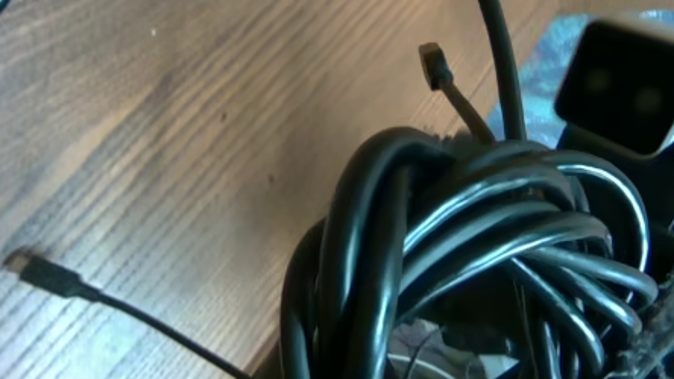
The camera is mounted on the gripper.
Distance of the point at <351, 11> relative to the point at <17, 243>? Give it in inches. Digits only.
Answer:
10.7
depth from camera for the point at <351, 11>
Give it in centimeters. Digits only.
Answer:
37.4
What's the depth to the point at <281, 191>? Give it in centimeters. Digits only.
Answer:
34.6
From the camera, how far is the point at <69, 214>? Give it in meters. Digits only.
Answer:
0.238
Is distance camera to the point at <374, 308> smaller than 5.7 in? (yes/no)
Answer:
Yes
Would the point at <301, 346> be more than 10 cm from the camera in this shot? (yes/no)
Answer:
No
